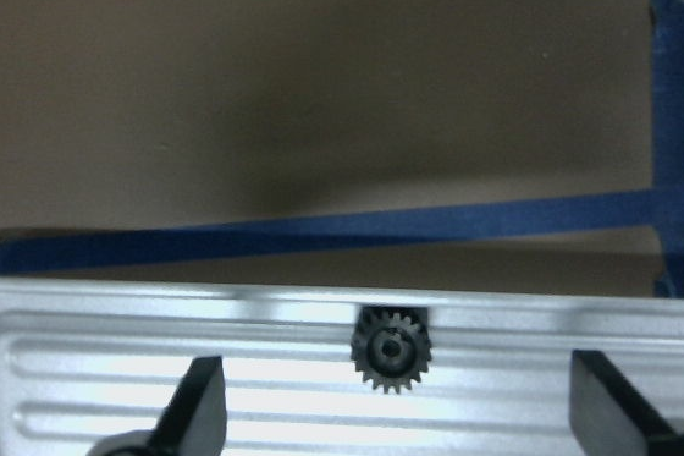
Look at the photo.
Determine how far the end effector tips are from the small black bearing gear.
1.3 centimeters
